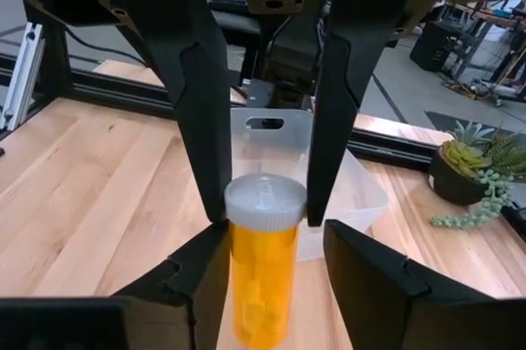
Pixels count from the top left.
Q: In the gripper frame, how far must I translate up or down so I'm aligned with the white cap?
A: 0.6 inches up
